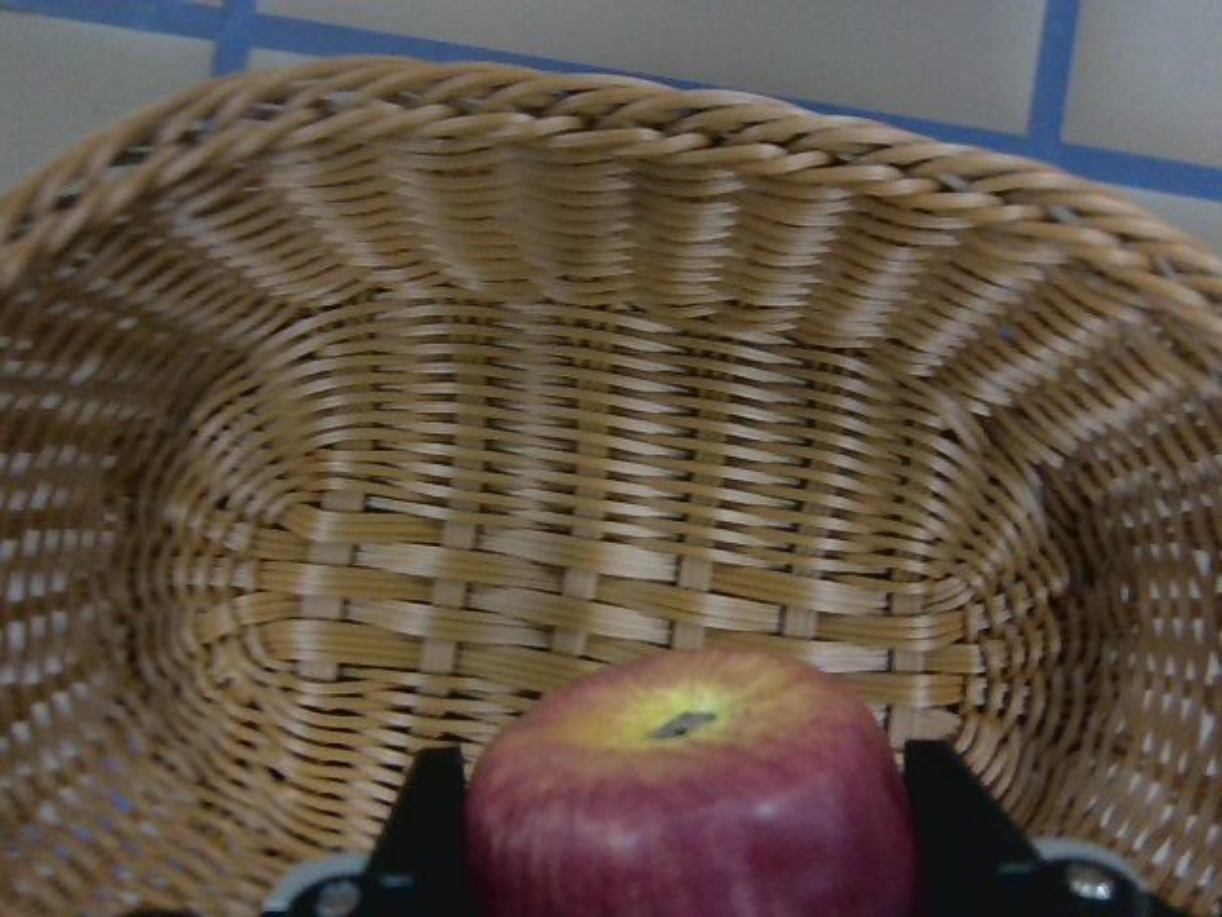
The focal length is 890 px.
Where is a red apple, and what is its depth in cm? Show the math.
Position in the image: (701, 782)
Edges: (472, 783), (902, 783)
Size in the image = 902 - 472 = 430 px
Physical size ≈ 6.7 cm
Depth = focal length × physical size / size in the image = 890 × 6.7 / 430 = 13.9 cm
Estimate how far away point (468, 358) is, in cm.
24.6
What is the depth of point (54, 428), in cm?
21.8
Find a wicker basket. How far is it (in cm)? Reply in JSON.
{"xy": [434, 392], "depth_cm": 24.6}
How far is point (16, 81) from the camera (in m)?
0.252
